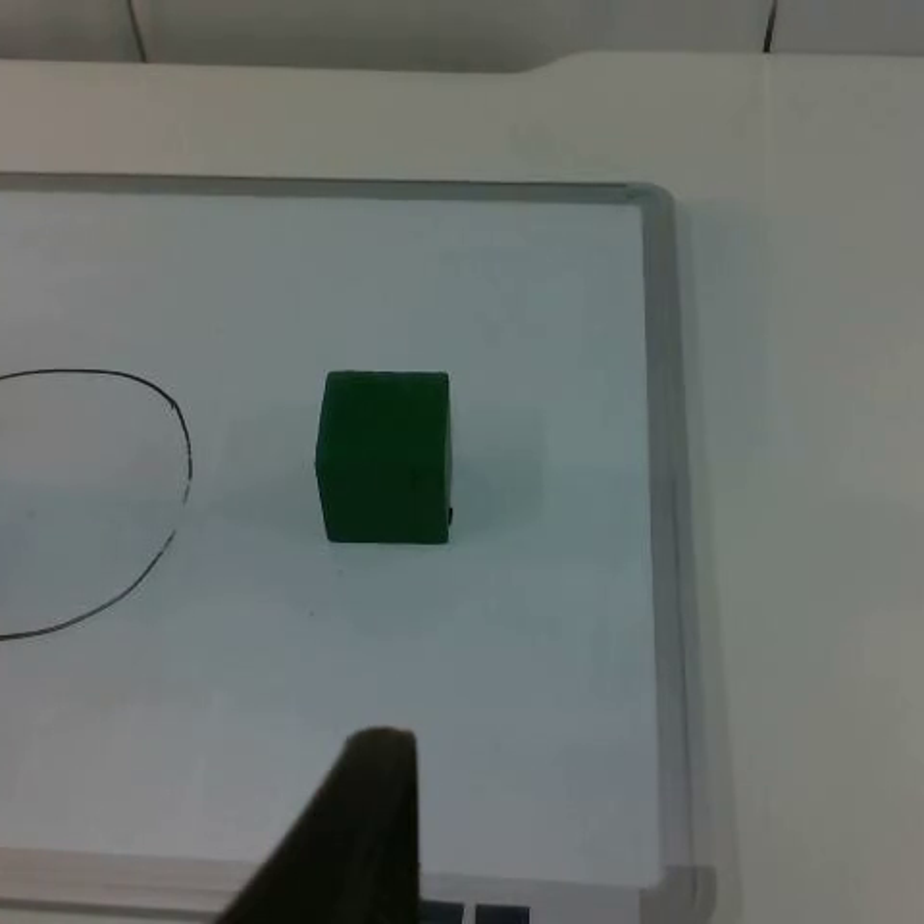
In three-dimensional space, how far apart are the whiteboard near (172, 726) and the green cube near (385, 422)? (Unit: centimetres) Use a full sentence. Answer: The Euclidean distance from the whiteboard near (172, 726) to the green cube near (385, 422) measures 13.4 centimeters.
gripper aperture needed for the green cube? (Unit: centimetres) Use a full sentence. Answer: The green cube measures 4.9 centimeters across.
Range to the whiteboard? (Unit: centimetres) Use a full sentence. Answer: The whiteboard lies at roughly 42.1 centimeters from the camera.
